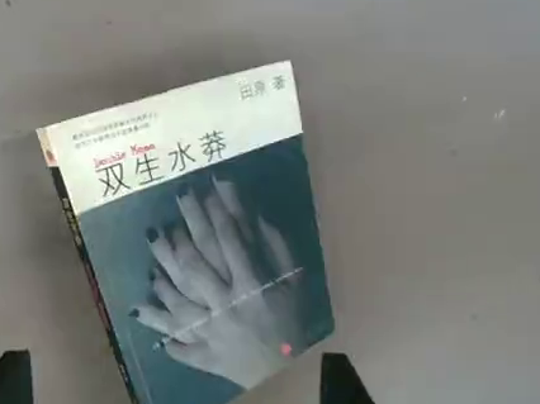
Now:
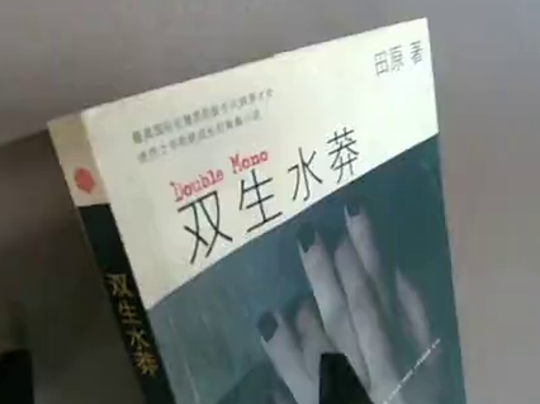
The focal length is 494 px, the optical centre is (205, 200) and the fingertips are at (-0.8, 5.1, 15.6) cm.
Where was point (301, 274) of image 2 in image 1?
[177, 210]
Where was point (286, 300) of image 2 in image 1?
[166, 223]
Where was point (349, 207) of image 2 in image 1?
[216, 176]
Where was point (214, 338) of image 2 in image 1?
[116, 234]
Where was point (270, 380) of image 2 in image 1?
[152, 262]
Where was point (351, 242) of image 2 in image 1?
[218, 196]
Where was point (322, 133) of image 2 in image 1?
[196, 134]
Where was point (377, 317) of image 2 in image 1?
[240, 243]
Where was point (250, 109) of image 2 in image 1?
[143, 122]
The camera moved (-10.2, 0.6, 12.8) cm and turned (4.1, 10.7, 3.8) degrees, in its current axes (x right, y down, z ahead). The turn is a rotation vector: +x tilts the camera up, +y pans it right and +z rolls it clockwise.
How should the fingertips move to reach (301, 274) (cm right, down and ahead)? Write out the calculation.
Match in image 1: (177, 210)
Lens distortion: small
With the camera's turn undone = (177, 210) rotated by (-4.1, -10.7, -3.8) degrees = (84, 251)
Shift in x = 84 - 301 = -217 px
Pixels from centre = 84 - 205 = -121 px
Depth = (focal length * move right - pixels from centre * move ahead) / shift = (494 * (-10.2) - (-121) * 12.8) / (-217) = (-5038.8 - (-1548.8)) / (-217) = -3490 / (-217) = 16.1 cm
Right of the camera = (x - centre x) * depth / focal length = (301 - 205) * 16.1 / 494 = 3.1 cm
Down from the camera = (y - centre y) * depth / focal length = (274 - 200) * 16.1 / 494 = 2.4 cm
From the fingertips = (right, down, depth) - fingertips = (3.1, 2.4, 16.1) - (-0.8, 5.1, 15.6) = (3.9, -2.7, 0.5) cm
Is that point where the fingertips would close? no
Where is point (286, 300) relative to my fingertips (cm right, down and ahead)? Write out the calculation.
Match in image 1: (166, 223)
Lens distortion: small
With the camera's turn undone = (166, 223) rotated by (-4.1, -10.7, -3.8) degrees = (73, 266)
Shift in x = 73 - 286 = -213 px
Pixels from centre = 73 - 205 = -132 px
Depth = (focal length * move right - pixels from centre * move ahead) / shift = (494 * (-10.2) - (-132) * 12.8) / (-213) = (-5038.8 - (-1689.6)) / (-213) = -3349.2 / (-213) = 15.7 cm
Right of the camera = (x - centre x) * depth / focal length = (286 - 205) * 15.7 / 494 = 2.6 cm
Down from the camera = (y - centre y) * depth / focal length = (300 - 200) * 15.7 / 494 = 3.2 cm
From the fingertips = (right, down, depth) - fingertips = (2.6, 3.2, 15.7) - (-0.8, 5.1, 15.6) = (3.4, -1.9, 0.1) cm
Is that point where the fingertips would close? no
